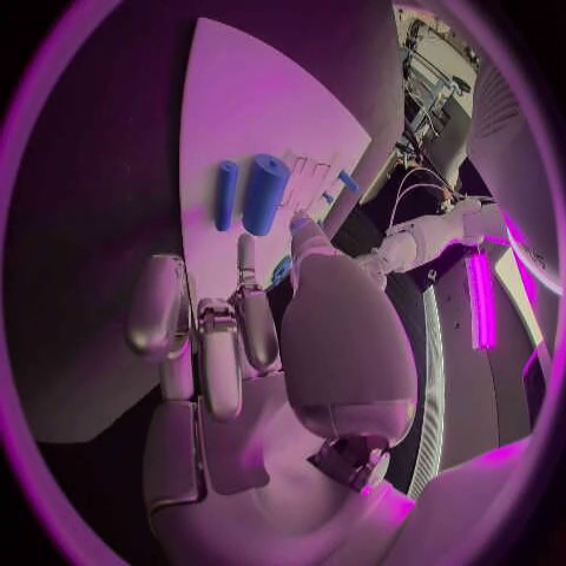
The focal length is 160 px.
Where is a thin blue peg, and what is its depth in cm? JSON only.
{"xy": [226, 195], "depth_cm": 11.1}
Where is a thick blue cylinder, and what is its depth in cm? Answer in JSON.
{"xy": [264, 192], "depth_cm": 12.4}
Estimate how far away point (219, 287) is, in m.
0.225
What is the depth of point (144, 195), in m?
0.078
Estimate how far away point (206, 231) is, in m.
0.140
